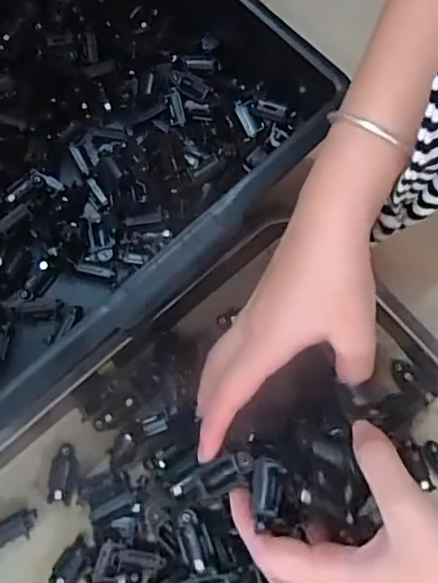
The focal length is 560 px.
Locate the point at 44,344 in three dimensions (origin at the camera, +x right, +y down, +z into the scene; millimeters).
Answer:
(-125, 34, 404)

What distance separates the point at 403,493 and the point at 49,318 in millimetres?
247

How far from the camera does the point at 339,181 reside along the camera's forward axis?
29.2cm

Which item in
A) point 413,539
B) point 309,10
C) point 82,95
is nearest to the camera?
point 413,539

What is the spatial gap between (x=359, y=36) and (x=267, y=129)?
23.6 cm

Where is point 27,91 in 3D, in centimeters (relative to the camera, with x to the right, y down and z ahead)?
(-15.7, -16.4, 42.0)

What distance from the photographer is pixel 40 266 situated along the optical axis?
41.2cm

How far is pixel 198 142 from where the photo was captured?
41.3 centimetres

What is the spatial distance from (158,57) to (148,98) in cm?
4.3

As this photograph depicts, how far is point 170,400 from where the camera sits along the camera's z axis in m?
0.42

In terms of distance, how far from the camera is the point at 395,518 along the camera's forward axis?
0.29 metres

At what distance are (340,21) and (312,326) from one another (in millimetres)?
398

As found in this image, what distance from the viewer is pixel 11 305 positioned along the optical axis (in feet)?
1.34

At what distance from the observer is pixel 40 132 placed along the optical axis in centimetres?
42.2

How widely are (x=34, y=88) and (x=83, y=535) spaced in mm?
328

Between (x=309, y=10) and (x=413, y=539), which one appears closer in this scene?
(x=413, y=539)

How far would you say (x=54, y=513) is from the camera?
1.334 ft

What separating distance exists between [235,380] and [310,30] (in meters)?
0.41

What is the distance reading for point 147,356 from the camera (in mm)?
411

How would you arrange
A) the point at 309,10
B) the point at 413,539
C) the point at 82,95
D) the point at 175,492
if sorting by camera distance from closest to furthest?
the point at 413,539 < the point at 175,492 < the point at 82,95 < the point at 309,10

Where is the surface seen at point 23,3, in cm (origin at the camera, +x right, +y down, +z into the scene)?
(-15.8, -23.3, 40.0)

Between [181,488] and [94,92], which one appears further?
[94,92]

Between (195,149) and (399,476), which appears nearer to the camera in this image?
(399,476)
